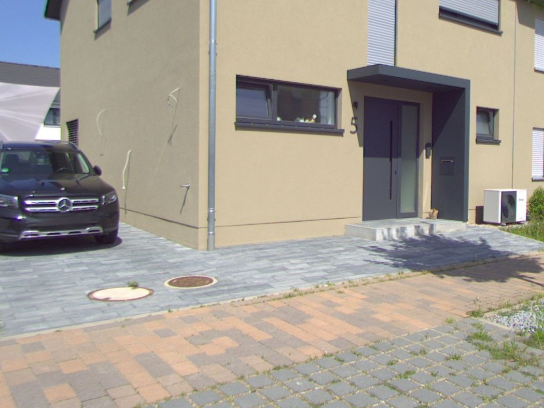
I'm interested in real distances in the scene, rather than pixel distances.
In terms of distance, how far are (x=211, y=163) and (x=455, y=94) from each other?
17.8 feet

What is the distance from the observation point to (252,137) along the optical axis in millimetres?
8647

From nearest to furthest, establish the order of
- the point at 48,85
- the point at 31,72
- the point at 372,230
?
the point at 372,230
the point at 48,85
the point at 31,72

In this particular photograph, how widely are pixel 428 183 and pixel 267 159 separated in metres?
4.08

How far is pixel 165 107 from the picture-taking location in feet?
31.0

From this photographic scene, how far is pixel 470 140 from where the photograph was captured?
1017cm

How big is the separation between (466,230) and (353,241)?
9.47 feet

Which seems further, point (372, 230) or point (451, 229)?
point (451, 229)

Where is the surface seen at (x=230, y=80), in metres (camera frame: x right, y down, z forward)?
(-0.66, -1.93, 8.34)

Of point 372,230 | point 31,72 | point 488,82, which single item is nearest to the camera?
point 372,230

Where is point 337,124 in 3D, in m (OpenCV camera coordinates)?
(1.27, -1.47, 9.70)

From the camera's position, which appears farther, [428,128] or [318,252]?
[428,128]

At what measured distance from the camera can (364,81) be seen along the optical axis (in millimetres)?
9804

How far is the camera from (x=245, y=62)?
27.8 feet

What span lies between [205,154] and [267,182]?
1.21 metres

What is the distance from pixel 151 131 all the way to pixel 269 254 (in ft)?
12.9

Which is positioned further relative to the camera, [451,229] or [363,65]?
[451,229]

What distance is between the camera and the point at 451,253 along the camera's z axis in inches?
322

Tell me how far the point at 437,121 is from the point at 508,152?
9.70 ft

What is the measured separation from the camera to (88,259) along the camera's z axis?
24.7 feet

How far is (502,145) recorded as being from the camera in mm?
12242

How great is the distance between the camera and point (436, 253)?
26.5 feet

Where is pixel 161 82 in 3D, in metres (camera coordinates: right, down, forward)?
(-1.99, -2.14, 9.59)
